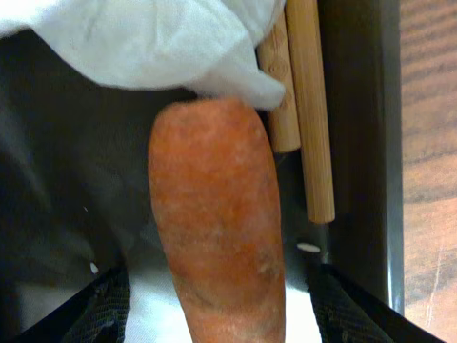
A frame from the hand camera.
distance camera the carrot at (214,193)
[inches] Answer in JSON. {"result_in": 2.2}
what correction lines the end effector up with the carrot? horizontal and vertical
[inches] Answer in JSON. Positive means right and up. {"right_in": 0.0, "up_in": 1.7}
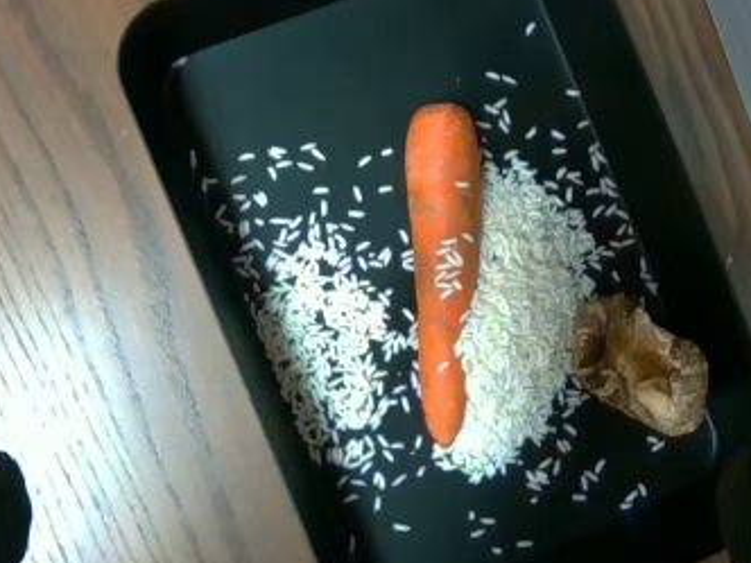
distance camera the carrot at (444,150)
[inches] Answer in JSON. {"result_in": 11.3}
what correction lines the end effector up with the black tray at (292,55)? horizontal and vertical
[inches] Answer in JSON. Use signs: + is right and up. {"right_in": -1.4, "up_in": 0.1}
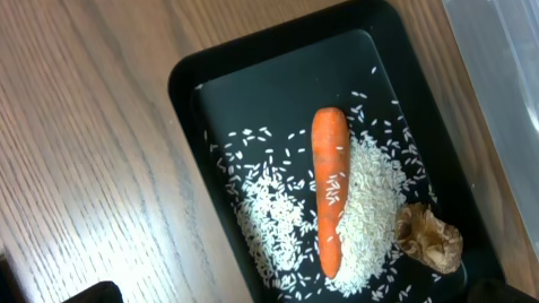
distance camera the black tray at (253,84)
[inches] Answer in JSON. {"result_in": 12.1}
what correction lines the end effector up with the black tray? horizontal and vertical
[inches] Answer in JSON. Use signs: + is right and up. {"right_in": -1.5, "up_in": 0.0}
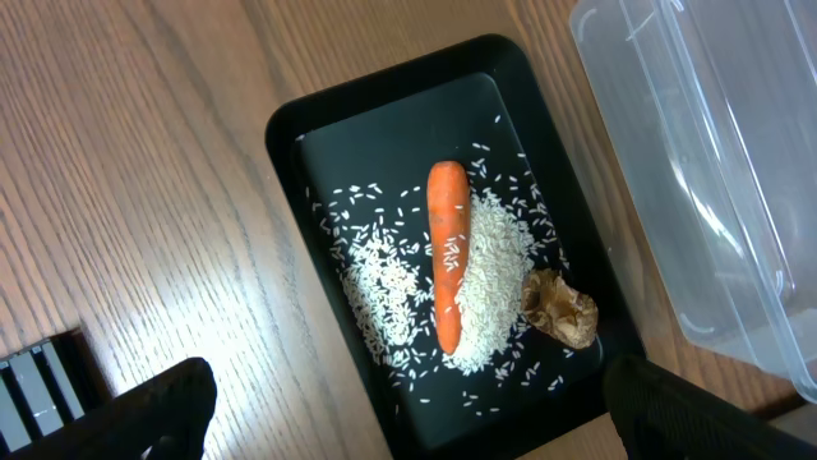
distance camera the black tray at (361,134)
[inches] Answer in JSON. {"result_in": 12.1}
what correction lines the end effector up with the black tray? horizontal and vertical
[inches] Answer in JSON. Use signs: + is right and up. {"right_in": -1.5, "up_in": 0.0}
